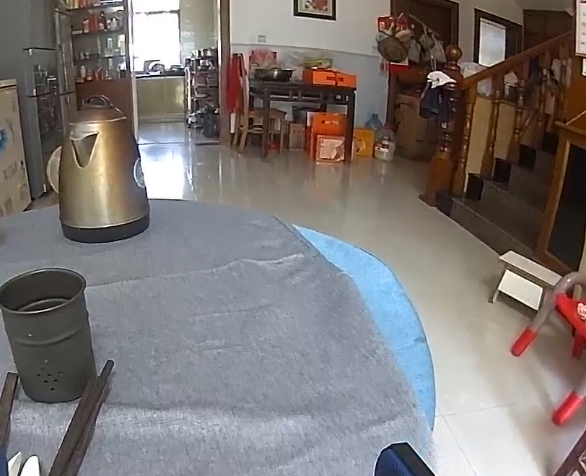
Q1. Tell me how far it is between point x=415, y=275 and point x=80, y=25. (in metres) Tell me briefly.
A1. Roughly 3.59 metres in a straight line.

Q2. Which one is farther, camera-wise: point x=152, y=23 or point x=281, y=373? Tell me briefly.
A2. The farther one is point x=152, y=23.

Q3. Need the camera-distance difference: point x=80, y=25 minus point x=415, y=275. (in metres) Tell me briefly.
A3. 1.58 metres behind.

